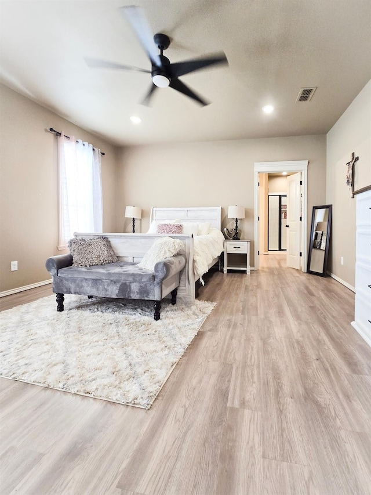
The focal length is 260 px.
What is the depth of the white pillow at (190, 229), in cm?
472.3
